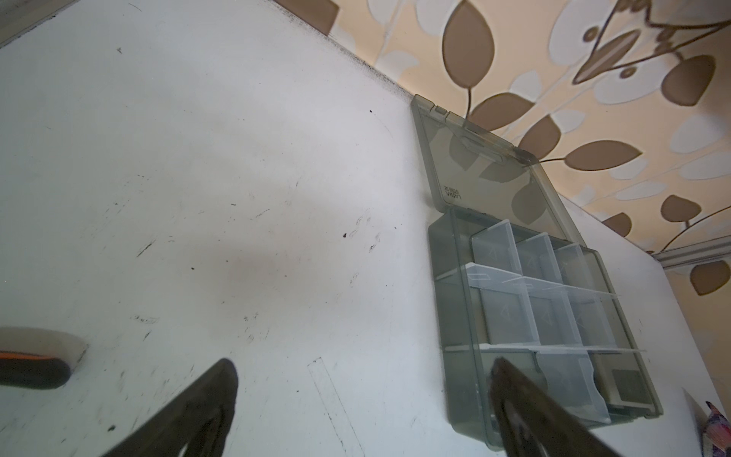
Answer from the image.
Horizontal alignment with the case seen at [455, 316] requires moving which way, left or right?

right

Quick one: depth of the case seen at [455, 316] in centimeters? Number only.

24.2

